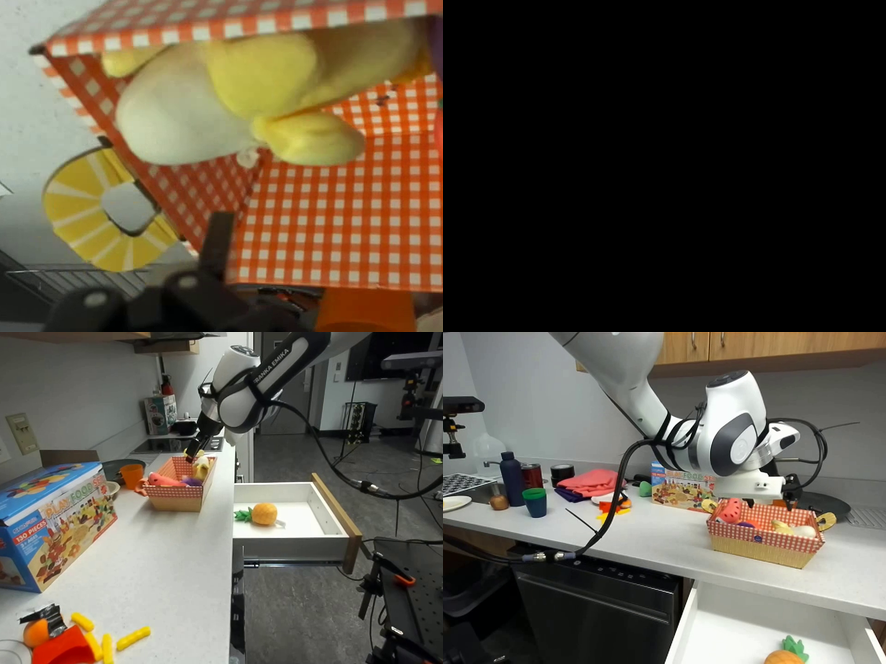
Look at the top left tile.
- Find the depth of the point at 148,104. Answer in mm.
= 200
- Find the depth of the yellow-white banana-like plush located at 272,76. Answer in mm.
= 174
- Find the depth of the point at 130,179. Answer in mm.
= 238
- Find the depth of the point at 126,250. Answer in mm.
= 256
- Find the depth of the point at 71,58. Answer in mm.
= 200
